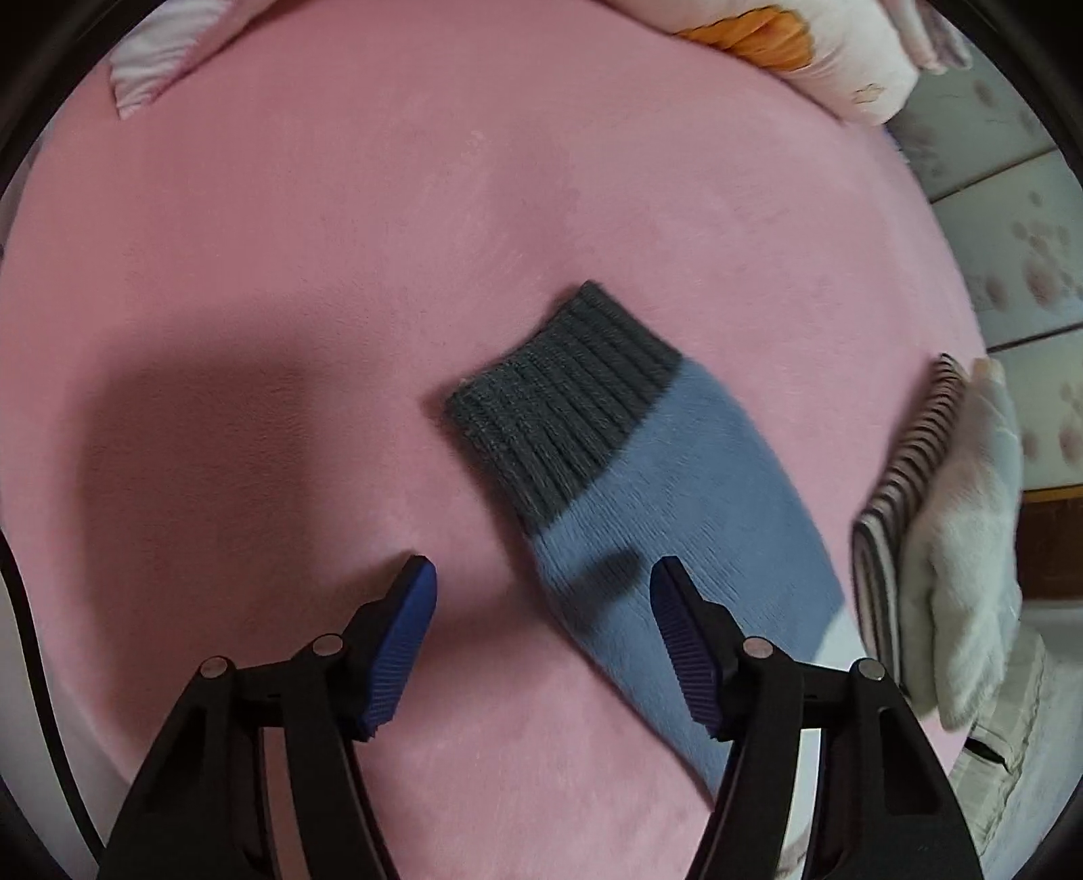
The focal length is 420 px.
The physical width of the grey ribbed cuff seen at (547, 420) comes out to 5 centimetres.
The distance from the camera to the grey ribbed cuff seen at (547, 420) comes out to 14 centimetres.
